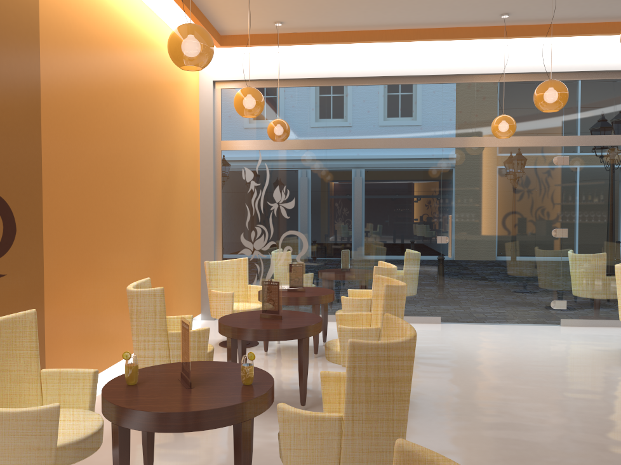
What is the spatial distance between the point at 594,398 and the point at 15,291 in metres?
4.63

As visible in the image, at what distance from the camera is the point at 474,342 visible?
683 centimetres

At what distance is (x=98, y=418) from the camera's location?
3002 millimetres

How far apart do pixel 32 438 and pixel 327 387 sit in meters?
1.47

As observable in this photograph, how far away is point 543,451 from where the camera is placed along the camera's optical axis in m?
3.69

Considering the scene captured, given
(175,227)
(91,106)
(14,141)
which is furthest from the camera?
(175,227)

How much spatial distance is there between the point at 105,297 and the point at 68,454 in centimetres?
272

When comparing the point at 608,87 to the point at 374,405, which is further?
the point at 608,87

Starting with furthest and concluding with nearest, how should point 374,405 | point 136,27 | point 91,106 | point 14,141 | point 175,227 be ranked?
1. point 175,227
2. point 136,27
3. point 91,106
4. point 14,141
5. point 374,405

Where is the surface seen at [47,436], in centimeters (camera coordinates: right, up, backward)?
(-120, -94, -257)

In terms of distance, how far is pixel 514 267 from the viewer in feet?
25.9

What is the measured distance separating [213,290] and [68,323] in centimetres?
208

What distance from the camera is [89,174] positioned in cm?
497

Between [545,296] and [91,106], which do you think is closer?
[91,106]

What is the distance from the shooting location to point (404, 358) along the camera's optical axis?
2.55 metres

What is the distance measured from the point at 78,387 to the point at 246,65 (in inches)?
233

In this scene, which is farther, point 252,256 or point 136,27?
point 252,256

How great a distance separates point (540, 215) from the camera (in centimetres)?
784

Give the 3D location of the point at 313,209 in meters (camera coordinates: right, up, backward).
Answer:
(0.04, 0.33, -8.16)

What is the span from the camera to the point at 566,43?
7.65m

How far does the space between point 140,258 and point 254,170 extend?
8.72 ft

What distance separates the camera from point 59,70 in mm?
4476

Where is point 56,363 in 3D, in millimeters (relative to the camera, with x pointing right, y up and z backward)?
(-2006, -1037, -4431)
